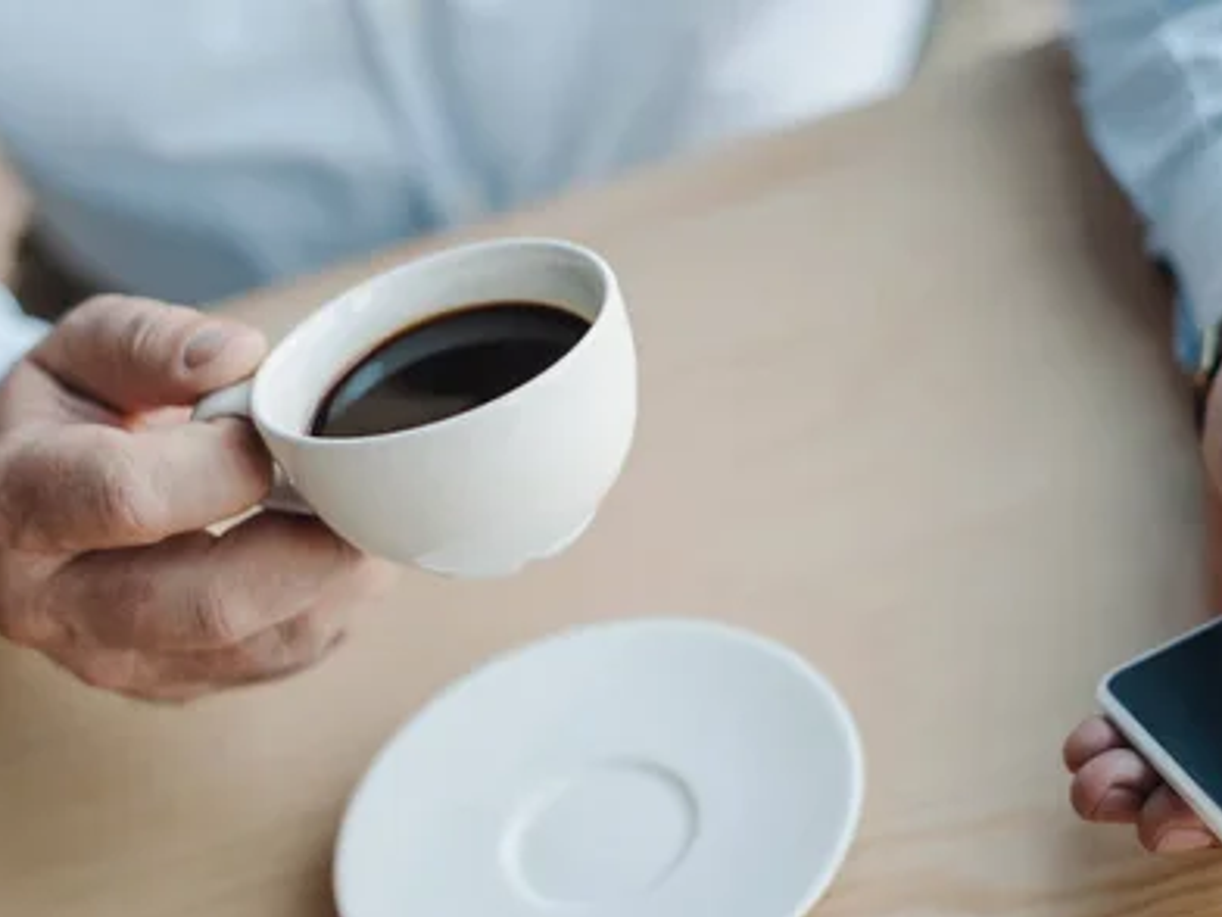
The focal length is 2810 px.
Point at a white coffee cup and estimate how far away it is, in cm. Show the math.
Pixel: (472, 453)
Endpoints: (197, 416), (634, 378)
Apparent size = sqrt((634 - 197)^2 + (416 - 378)^2) = 439 px
Actual size: about 11.5 cm
Depth = focal length * actual size / apparent size = 2810 * 11.5 / 439 = 73.6 cm
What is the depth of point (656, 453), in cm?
92.9
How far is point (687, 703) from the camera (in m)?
0.829
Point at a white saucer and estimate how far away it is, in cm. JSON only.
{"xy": [596, 828], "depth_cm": 80.3}
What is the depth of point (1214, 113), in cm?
92.3
